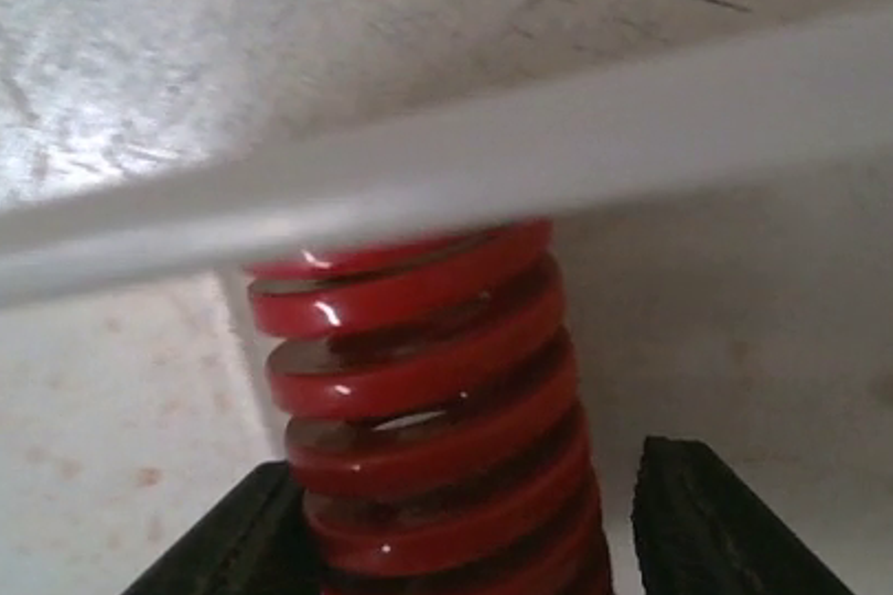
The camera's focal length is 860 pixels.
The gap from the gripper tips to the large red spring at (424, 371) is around 2.6 cm.
